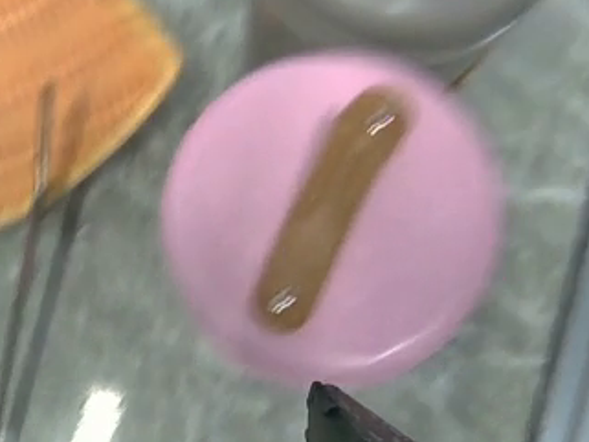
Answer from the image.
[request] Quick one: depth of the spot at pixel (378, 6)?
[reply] 24.3cm
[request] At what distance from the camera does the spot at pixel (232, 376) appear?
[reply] 37.2cm
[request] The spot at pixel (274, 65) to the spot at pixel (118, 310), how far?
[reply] 18.8cm
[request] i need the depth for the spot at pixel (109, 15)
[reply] 37.9cm
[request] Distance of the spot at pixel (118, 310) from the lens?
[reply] 37.3cm
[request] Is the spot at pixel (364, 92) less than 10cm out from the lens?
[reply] no
